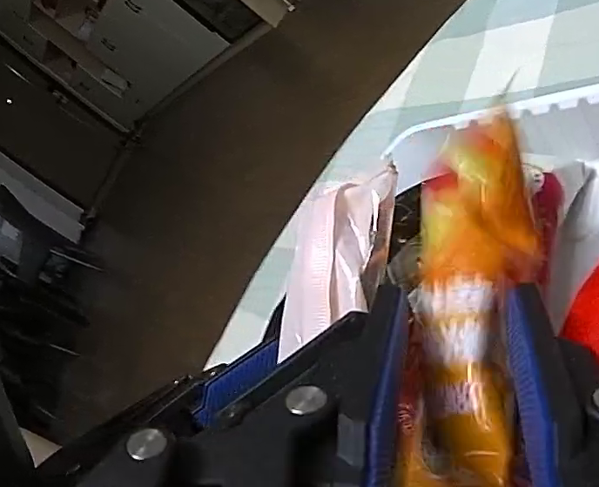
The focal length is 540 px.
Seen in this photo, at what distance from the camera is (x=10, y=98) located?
14.514 ft

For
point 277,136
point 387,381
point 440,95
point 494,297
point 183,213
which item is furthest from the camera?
point 183,213

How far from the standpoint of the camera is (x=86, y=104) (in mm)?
4710

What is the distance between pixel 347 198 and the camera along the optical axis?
0.610 ft

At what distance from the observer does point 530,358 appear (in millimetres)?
84

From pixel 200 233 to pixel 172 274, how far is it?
23.4 centimetres

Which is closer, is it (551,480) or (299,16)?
(551,480)

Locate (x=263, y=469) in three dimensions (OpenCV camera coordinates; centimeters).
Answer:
(-0.6, 3.0, 6.8)

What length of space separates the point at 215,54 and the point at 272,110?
1.343 metres

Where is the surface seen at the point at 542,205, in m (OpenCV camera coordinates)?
(0.083, -0.012, 0.170)

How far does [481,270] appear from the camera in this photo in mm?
119

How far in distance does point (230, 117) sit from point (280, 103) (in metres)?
0.570

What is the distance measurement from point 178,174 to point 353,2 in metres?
1.382

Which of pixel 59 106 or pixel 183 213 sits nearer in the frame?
pixel 183 213

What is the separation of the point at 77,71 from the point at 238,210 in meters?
3.252

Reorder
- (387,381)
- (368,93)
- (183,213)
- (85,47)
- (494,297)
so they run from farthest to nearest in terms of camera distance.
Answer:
(85,47), (183,213), (368,93), (494,297), (387,381)

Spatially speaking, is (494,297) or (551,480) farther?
(494,297)

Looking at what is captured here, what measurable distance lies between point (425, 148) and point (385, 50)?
153.2 centimetres

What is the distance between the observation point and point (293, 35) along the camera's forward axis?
252.8 centimetres

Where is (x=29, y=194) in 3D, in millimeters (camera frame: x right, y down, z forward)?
(-2523, -340, 4486)

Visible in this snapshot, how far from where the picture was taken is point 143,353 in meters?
2.211

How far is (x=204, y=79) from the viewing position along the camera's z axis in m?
3.660

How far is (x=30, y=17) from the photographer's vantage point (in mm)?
3863
